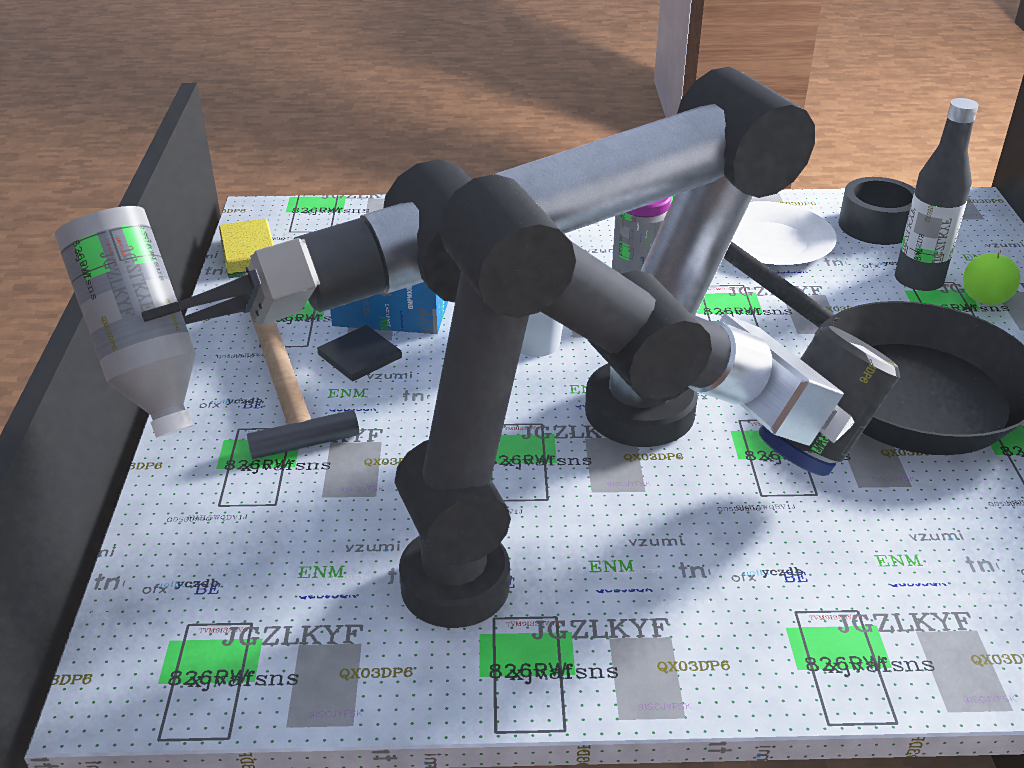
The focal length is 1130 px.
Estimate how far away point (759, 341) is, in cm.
96.5
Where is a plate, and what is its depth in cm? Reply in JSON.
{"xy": [784, 234], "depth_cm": 148.8}
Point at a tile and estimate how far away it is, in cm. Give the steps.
Location: (359, 352)
Endpoints: (332, 365), (387, 340)
Span in the image = sqrt((387 - 332)^2 + (365 - 340)^2) = 60 px
Actual span: about 7.2 cm
Distance = focal length * actual span / span in the image = 1130 * 7.2 / 60 = 135.6 cm
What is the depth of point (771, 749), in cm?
88.7
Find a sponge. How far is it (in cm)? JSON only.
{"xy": [243, 243], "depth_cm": 142.8}
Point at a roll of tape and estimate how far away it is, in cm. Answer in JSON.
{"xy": [874, 218], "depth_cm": 145.6}
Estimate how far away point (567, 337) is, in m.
1.308
